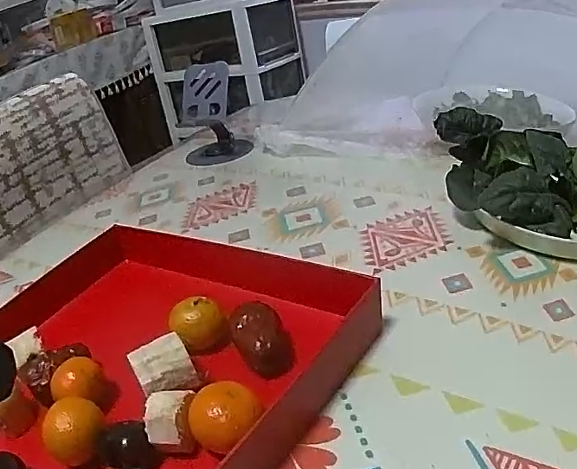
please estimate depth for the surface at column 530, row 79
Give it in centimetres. About 52 cm from the camera.
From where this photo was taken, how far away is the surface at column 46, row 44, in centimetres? Approximately 144 cm.
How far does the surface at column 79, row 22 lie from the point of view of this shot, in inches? 58 in.
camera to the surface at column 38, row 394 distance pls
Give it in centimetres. Its depth is about 28 cm.
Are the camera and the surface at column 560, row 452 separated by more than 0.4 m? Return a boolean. false
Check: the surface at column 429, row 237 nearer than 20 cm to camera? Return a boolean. false
